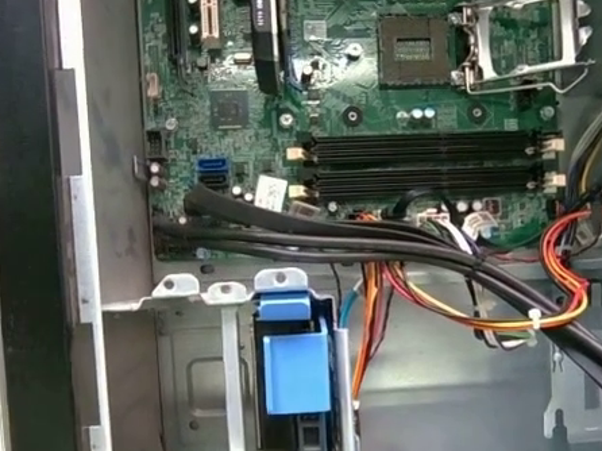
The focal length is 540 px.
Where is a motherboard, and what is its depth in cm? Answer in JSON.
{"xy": [305, 95], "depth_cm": 31.1}
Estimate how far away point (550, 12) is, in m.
0.314
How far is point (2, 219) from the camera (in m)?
0.153
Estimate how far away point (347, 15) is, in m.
0.311
